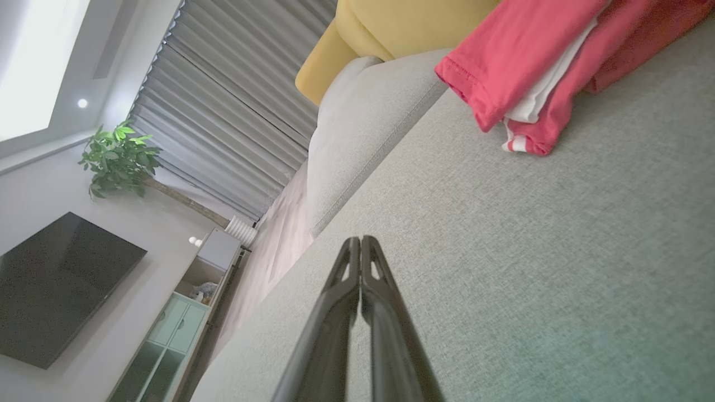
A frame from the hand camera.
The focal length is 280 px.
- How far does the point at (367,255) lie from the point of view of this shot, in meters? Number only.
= 0.091
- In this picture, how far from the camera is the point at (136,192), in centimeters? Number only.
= 302.9
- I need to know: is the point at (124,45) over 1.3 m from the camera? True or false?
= True
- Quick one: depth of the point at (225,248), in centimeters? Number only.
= 294.5
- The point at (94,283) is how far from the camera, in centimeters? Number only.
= 203.0
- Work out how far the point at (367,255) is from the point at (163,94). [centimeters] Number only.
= 424.0
